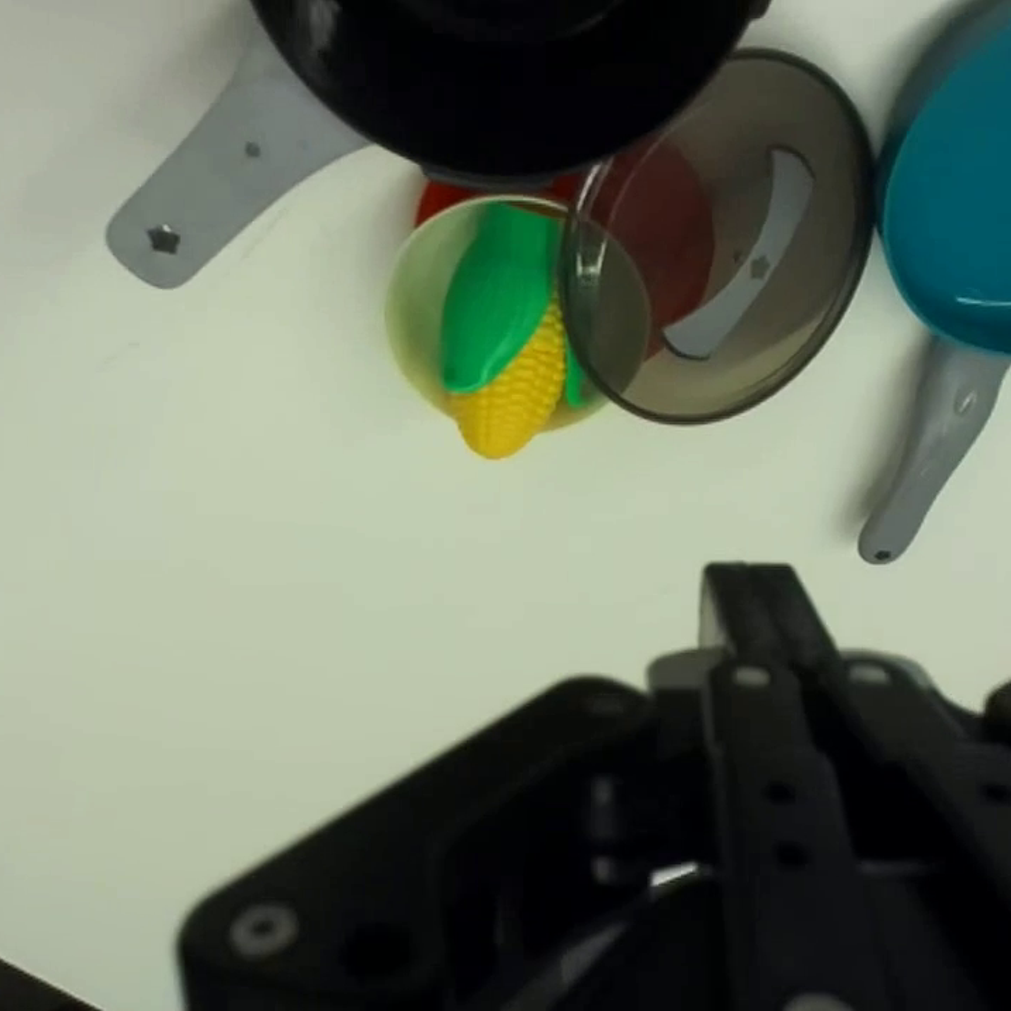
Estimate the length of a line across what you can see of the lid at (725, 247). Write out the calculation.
Physical size ~ 11.2 cm
Edges: (583, 363), (865, 134)
Size in pixels = sqrt((865 - 583)**2 + (363 - 134)**2) = 363 px
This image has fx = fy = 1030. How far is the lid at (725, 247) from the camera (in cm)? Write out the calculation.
Distance = focal length * physical size / size in pixels = 1030 * 11.2 / 363 = 31.8 cm
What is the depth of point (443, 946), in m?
0.089
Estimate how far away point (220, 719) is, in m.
0.495
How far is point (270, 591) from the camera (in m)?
0.442
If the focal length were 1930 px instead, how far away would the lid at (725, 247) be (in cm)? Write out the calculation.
Distance = focal length * physical size / size in pixels = 1930 * 11.2 / 363 = 59.5 cm
